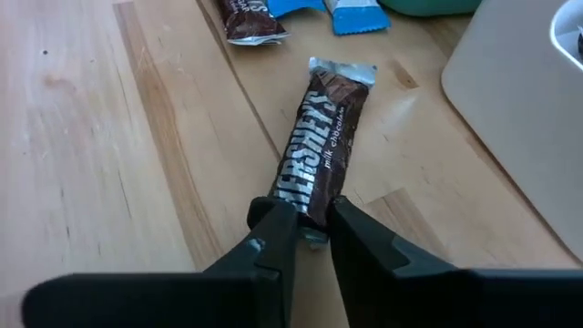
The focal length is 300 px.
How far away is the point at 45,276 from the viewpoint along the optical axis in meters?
0.095

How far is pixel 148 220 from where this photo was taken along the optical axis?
107mm

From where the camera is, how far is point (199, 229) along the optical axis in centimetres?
10.7

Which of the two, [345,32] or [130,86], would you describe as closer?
[130,86]

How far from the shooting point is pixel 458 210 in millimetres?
122

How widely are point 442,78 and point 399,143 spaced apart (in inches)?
1.94

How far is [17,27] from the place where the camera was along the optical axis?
146 mm

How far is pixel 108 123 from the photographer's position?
0.125 m

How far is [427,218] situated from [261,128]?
78 mm

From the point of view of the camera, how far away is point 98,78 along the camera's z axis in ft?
0.445

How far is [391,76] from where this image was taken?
0.156 m

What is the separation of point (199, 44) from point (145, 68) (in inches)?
1.19

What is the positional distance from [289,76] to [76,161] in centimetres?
9.9

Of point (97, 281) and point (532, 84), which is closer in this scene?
point (97, 281)

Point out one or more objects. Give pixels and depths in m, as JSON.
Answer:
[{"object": "dark chocolate bar", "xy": [313, 156], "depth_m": 0.109}]

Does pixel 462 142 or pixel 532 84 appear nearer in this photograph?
pixel 532 84

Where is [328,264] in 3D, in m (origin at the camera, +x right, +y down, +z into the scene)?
(0.014, 0.036, 0.106)

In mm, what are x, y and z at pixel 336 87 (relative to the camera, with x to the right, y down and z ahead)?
(19, -31, 125)
